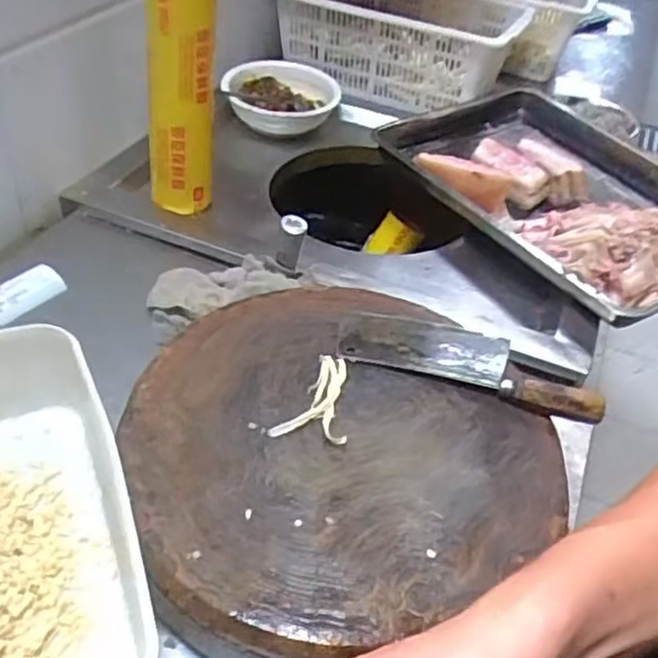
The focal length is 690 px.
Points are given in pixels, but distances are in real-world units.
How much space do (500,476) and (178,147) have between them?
0.65m

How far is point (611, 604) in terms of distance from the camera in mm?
285

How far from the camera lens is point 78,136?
1131 millimetres

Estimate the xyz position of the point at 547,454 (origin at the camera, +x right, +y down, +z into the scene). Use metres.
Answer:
(0.212, 0.122, 0.671)

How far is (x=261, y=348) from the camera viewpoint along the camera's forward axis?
0.73 metres

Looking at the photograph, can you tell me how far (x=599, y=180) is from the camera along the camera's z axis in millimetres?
1194

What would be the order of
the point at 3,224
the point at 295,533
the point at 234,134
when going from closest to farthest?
the point at 295,533 < the point at 3,224 < the point at 234,134

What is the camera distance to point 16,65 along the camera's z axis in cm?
85.5

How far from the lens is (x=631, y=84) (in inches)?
71.00

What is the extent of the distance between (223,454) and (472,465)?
0.761 ft

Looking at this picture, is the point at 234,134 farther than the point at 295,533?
Yes

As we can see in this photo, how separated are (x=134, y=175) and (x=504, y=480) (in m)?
0.75

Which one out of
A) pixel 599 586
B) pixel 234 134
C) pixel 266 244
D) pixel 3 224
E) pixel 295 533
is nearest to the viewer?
pixel 599 586

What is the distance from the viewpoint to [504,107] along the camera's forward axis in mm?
1335

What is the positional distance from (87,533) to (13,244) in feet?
1.57

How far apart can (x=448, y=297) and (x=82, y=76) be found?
68.1cm

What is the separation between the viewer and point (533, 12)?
4.788 feet

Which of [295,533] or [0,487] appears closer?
[295,533]

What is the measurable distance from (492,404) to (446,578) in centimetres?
20.2

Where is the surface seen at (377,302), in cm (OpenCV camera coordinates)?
(5.6, -3.1, 80.2)

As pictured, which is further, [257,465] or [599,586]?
[257,465]

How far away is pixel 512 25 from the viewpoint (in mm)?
1493

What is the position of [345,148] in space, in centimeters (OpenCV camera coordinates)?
(3.1, -34.2, 131.1)
